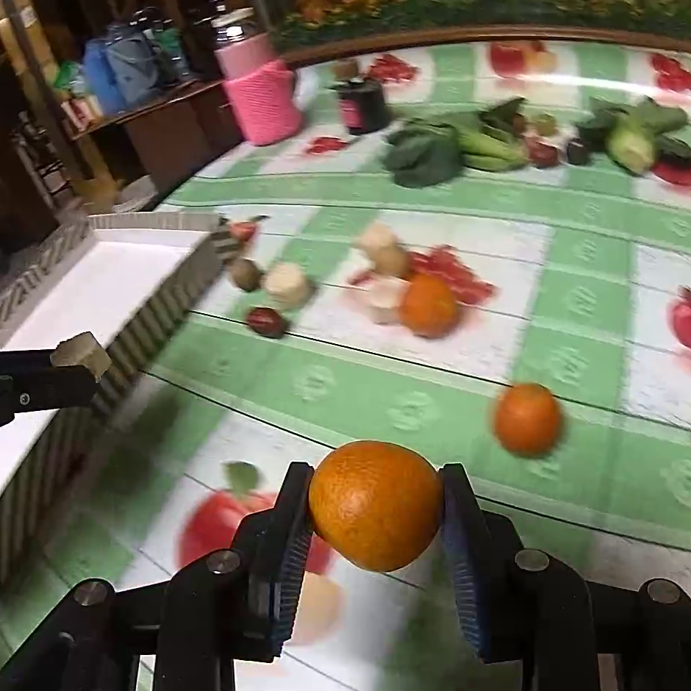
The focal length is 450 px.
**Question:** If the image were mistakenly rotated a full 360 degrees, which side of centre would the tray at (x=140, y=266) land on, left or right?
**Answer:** left

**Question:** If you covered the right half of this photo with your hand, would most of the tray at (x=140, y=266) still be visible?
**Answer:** yes

